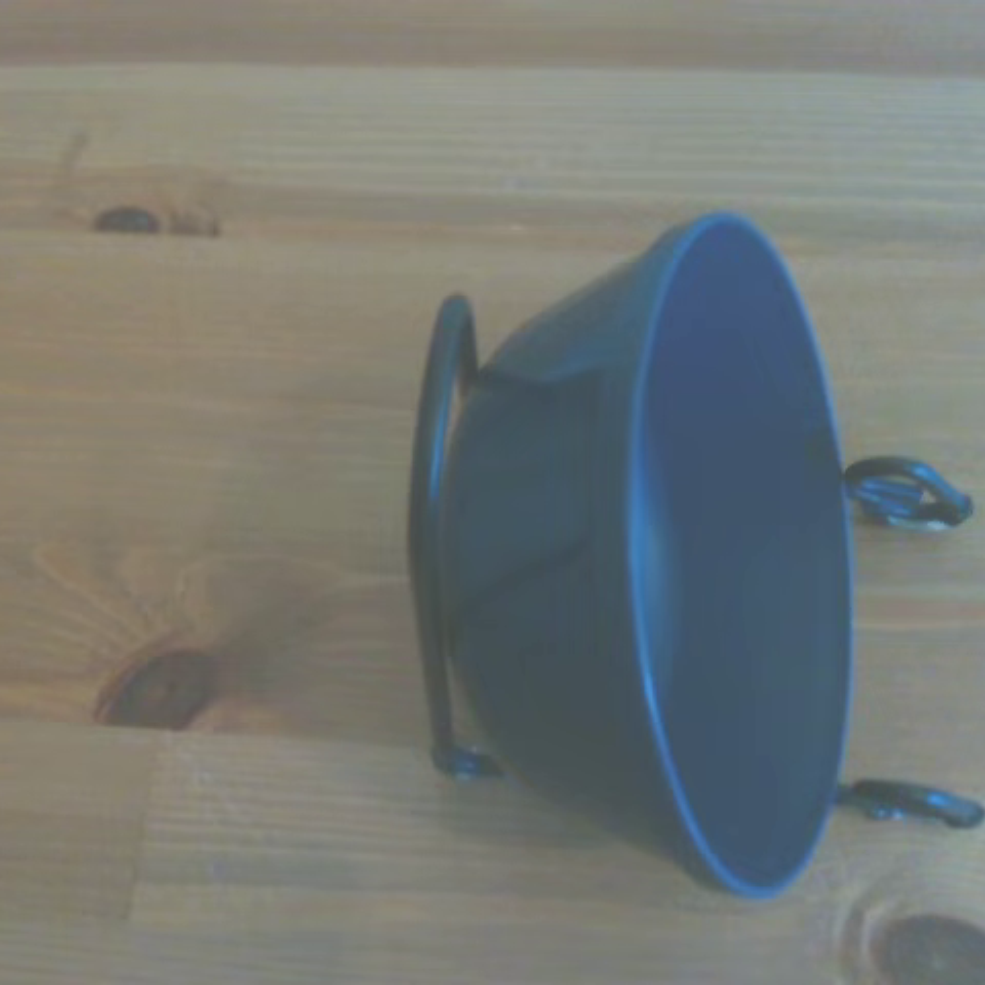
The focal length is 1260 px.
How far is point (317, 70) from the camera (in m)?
0.374
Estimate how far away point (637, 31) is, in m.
0.370
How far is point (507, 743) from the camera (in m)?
0.237
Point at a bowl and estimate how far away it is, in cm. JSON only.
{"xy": [657, 557], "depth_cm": 31.6}
